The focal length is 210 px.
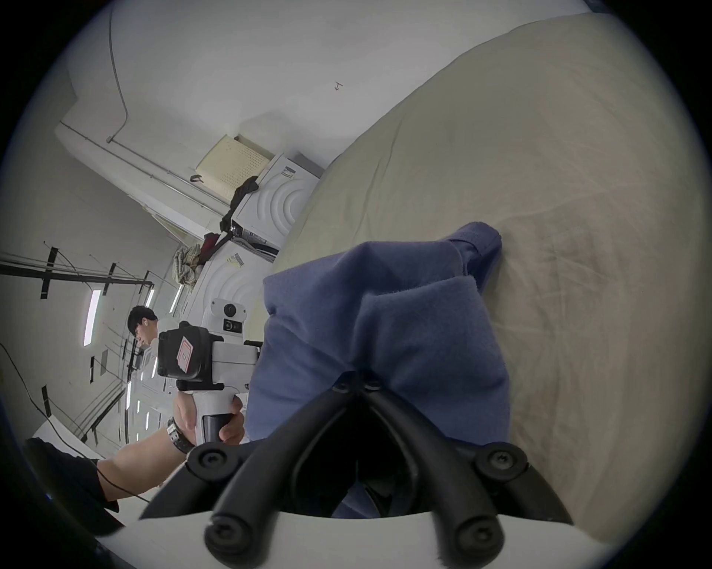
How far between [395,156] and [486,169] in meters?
0.202

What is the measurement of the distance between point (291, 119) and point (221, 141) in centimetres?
61.4

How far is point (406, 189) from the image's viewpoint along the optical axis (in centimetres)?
20.6

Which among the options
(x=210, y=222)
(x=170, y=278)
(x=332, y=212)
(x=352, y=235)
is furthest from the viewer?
(x=170, y=278)

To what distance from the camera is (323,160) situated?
126.7 centimetres

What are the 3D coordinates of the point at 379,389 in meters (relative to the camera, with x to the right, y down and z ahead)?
(0.010, 0.046, 0.086)

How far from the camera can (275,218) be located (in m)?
1.132

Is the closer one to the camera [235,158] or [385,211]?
[385,211]

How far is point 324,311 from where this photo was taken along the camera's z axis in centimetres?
10.5

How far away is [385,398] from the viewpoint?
0.078m

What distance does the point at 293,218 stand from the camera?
3.896 ft

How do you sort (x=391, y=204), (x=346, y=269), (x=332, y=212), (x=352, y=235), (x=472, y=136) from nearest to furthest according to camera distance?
(x=346, y=269)
(x=472, y=136)
(x=391, y=204)
(x=352, y=235)
(x=332, y=212)

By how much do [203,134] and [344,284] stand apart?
2.206m

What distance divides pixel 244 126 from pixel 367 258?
67.15 inches

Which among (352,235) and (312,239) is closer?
(352,235)

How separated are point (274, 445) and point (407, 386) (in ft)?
0.207

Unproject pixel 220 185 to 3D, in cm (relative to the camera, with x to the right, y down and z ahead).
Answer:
(-94.0, -69.2, 115.2)

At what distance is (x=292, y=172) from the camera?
118.4cm

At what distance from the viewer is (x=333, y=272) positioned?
0.334 ft

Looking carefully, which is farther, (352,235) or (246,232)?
(246,232)

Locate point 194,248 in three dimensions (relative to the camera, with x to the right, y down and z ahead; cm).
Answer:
(-89.0, -20.3, 92.8)

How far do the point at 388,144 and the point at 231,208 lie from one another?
115.7 centimetres

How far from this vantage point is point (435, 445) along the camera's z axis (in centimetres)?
5.0
